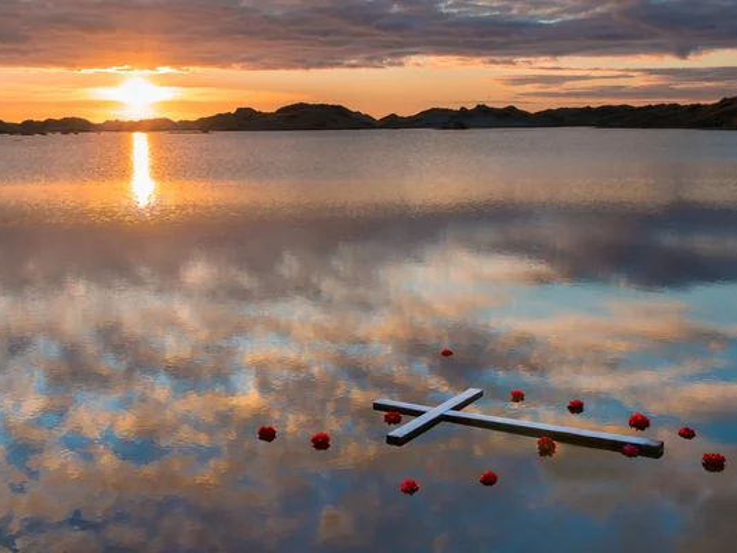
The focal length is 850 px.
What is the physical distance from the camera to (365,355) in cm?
1659

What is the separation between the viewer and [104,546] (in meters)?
9.41

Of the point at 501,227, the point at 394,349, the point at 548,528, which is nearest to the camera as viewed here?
the point at 548,528

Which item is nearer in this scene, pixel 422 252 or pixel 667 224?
pixel 422 252

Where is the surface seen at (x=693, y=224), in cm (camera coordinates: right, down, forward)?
(1449, -231, 3790)

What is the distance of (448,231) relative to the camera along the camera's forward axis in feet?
115

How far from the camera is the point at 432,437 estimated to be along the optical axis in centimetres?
1257

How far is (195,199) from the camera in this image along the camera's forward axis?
55.0 m

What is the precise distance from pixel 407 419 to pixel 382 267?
13.3 meters

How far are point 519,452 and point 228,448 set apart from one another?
412 centimetres

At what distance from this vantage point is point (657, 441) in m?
11.8

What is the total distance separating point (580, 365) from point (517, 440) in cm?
407

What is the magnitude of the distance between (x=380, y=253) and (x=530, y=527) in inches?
778

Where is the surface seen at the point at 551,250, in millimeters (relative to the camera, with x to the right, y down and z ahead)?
(6402, -898, 29792)

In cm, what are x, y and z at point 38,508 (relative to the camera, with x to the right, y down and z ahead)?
(-403, 282, 1032)

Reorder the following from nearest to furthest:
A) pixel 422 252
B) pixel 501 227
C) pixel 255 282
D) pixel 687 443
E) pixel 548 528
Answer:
pixel 548 528, pixel 687 443, pixel 255 282, pixel 422 252, pixel 501 227

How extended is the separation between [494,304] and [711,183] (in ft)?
160

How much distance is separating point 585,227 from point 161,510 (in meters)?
29.8

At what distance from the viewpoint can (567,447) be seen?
39.7 feet

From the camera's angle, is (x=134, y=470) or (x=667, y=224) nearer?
(x=134, y=470)

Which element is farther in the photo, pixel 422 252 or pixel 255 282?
pixel 422 252

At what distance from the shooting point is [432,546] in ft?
30.8

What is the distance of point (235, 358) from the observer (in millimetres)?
16474
